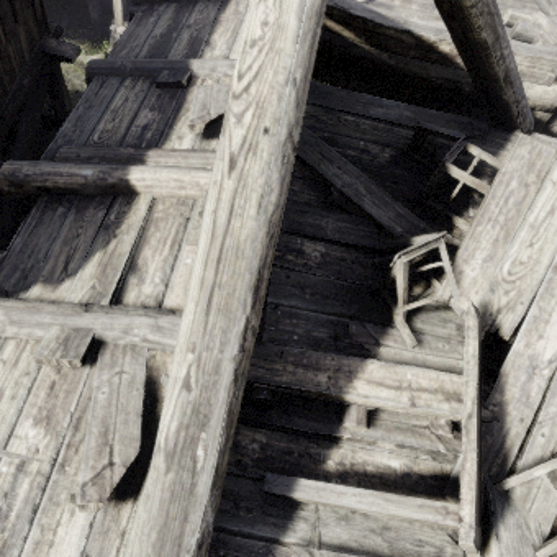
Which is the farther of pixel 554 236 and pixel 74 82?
pixel 74 82

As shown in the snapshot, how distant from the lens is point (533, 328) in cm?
436

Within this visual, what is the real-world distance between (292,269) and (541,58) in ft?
20.5

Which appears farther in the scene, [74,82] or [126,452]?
[74,82]

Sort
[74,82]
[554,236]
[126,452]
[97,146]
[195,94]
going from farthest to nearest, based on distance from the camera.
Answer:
[74,82] → [195,94] → [97,146] → [554,236] → [126,452]

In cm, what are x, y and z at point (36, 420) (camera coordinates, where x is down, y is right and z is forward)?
(113, -191, 402)

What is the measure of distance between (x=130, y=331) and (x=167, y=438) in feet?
5.41

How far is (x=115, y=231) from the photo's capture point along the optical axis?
5.22 metres

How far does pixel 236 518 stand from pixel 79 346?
1890 millimetres

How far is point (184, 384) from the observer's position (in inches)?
116

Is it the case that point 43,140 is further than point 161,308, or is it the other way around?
point 43,140

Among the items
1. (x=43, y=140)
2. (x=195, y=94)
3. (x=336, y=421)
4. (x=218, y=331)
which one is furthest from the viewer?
(x=43, y=140)

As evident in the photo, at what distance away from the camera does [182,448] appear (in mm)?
2881

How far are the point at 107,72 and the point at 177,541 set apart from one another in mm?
6247

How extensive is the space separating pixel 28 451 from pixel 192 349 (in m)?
1.91

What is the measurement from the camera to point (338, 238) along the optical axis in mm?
5048

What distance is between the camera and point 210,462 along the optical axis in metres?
2.91

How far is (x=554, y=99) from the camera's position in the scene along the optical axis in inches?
346

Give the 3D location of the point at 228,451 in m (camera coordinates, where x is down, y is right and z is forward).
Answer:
(1.04, -0.30, 3.02)

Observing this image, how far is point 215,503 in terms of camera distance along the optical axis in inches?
117

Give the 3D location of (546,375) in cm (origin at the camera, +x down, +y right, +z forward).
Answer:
(81, 217, 422)

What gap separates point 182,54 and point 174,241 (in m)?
3.42

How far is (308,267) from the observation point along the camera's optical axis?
4.83 meters
